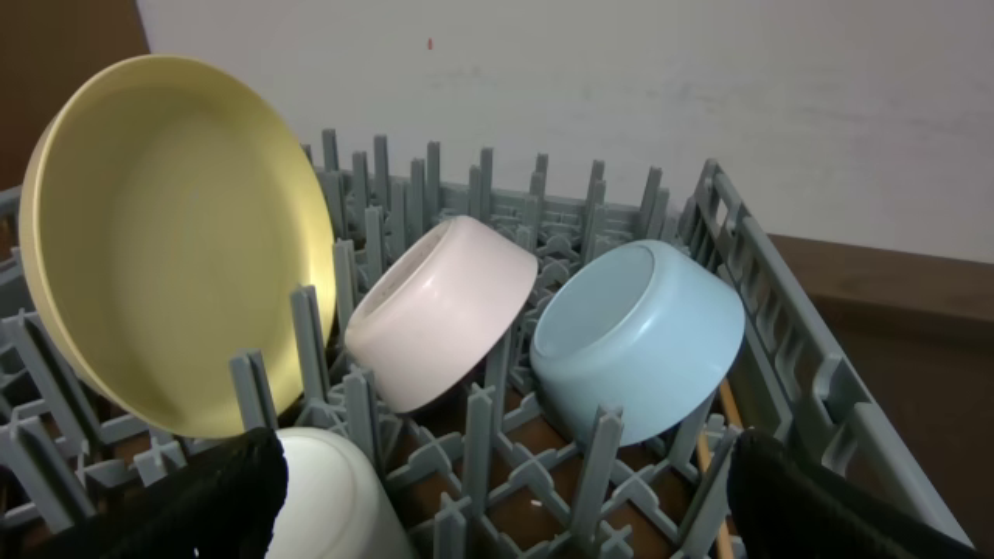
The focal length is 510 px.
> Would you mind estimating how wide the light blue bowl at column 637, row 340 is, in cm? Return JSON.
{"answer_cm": 11}
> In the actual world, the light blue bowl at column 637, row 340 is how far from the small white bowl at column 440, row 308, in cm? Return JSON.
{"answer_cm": 9}
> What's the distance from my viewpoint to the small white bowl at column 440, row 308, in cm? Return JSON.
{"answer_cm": 24}
